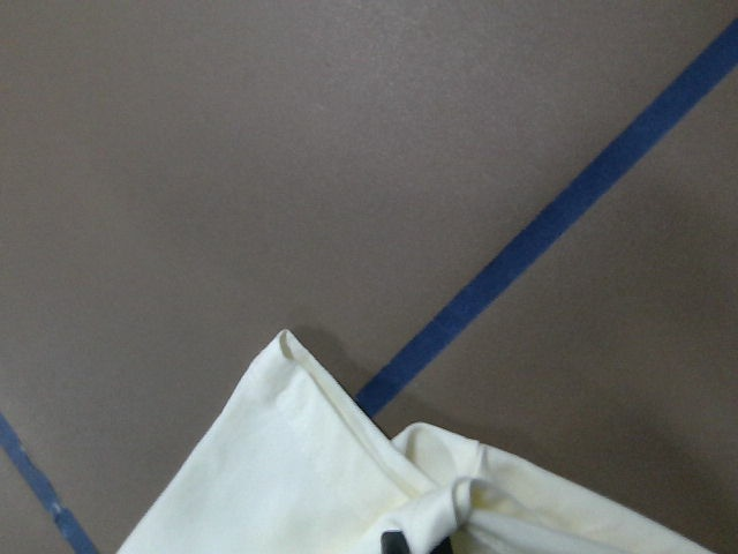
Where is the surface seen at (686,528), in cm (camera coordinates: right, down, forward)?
(9.5, 7.6, 15.9)

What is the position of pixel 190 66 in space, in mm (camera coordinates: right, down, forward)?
(-73, -85, 218)

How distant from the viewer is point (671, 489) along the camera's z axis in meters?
0.161

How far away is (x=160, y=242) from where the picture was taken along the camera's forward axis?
0.723ft

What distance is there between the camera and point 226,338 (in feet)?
0.688

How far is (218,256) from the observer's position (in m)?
0.212

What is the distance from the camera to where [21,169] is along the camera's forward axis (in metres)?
0.244

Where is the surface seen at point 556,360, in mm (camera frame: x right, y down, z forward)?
(59, 27, 171)

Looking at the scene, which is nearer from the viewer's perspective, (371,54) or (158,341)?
(371,54)

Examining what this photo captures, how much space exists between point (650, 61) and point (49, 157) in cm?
24.4

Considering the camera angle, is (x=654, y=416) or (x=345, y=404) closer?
(x=654, y=416)

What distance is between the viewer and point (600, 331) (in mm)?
167

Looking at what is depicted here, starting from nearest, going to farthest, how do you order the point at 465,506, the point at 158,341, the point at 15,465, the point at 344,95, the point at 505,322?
the point at 465,506 < the point at 505,322 < the point at 344,95 < the point at 158,341 < the point at 15,465

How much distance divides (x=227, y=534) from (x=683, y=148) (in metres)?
0.208

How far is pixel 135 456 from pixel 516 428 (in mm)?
155

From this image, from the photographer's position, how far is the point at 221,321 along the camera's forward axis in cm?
21.1

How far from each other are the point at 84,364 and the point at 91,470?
0.045m

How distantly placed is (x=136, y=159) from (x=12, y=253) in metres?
0.079

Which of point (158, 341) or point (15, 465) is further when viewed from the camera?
point (15, 465)

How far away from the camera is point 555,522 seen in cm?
15.7

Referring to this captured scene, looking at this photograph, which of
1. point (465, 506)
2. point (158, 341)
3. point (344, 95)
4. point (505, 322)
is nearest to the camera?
point (465, 506)

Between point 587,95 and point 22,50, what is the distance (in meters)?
0.247

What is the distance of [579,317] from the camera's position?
0.556 feet
